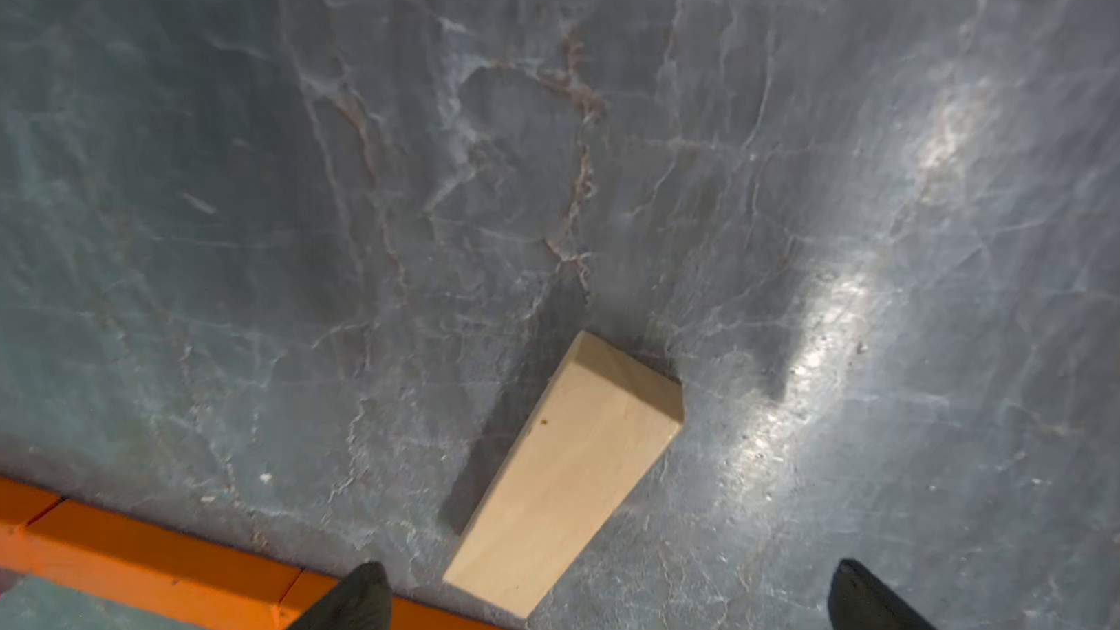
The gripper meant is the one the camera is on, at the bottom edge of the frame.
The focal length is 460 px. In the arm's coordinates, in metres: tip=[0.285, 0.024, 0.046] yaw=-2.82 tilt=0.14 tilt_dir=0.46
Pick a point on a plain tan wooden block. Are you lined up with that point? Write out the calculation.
Plain tan wooden block: pixel (607, 418)
Going straight down, the gripper lands at: (629, 498)
Offset right in the picture ≈ -0.006 m
Offset up in the picture ≈ 0.024 m
Picture right, in the arm's axes = (cos(yaw), sin(yaw)) = (cos(-2.82), sin(-2.82)) = (-0.949, -0.316)
Picture up, in the arm's axes = (-sin(yaw), cos(yaw)) = (0.316, -0.949)
Move = offset right × picture right + offset up × picture up = -0.006 × (-0.949, -0.316) + 0.024 × (0.316, -0.949) = (0.013, -0.021) m
Target = tip + move = (0.285, 0.024) + (0.013, -0.021) = (0.298, 0.003) m
Distance to move = √(0.013² + (-0.021)²) = 0.025 m
Lined up (within 0.02 m)? 0.025 ≥ 0.02, so no
